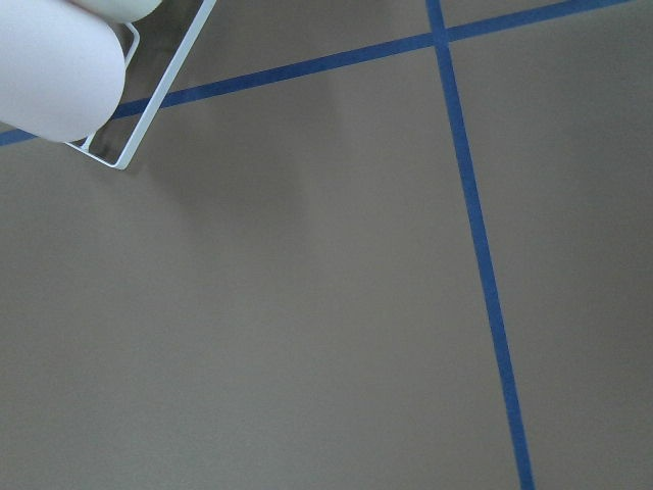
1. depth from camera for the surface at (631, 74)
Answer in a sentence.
Relative to the camera, the surface at (631, 74) sits at a depth of 33.5 cm.
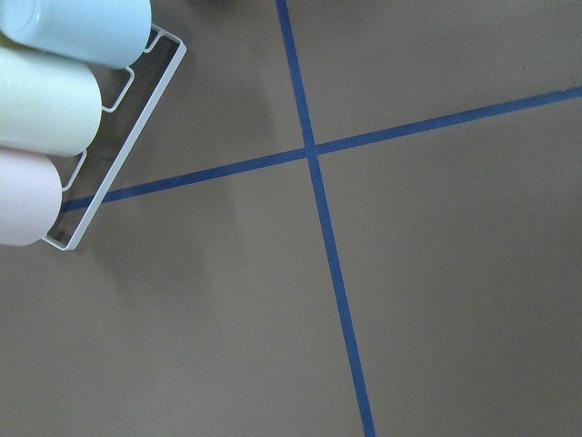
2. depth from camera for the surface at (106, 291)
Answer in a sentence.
Relative to the camera, the surface at (106, 291) sits at a depth of 40.7 cm.
